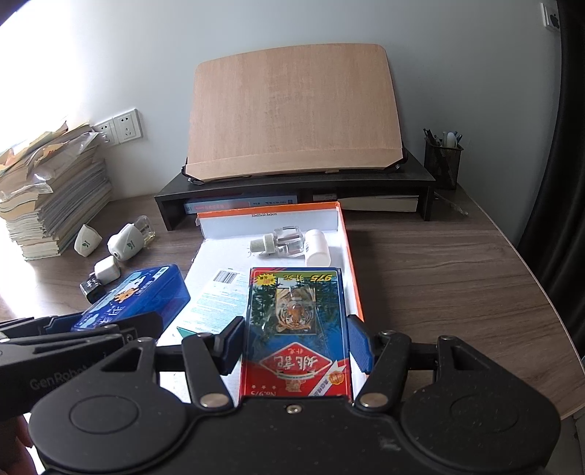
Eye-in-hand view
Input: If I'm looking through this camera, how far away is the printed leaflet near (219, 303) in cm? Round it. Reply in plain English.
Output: It's 28 centimeters away.
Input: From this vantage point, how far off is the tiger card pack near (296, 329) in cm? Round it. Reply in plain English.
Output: Somewhere near 13 centimeters.
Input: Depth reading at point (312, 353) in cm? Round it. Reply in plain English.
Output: Looks like 12 centimeters.
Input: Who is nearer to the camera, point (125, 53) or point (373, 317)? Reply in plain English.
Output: Going with point (373, 317).
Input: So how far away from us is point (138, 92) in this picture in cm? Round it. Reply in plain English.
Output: I'd estimate 51 centimeters.
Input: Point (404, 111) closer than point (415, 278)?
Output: No
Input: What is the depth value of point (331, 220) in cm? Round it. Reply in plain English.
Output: About 41 centimeters.
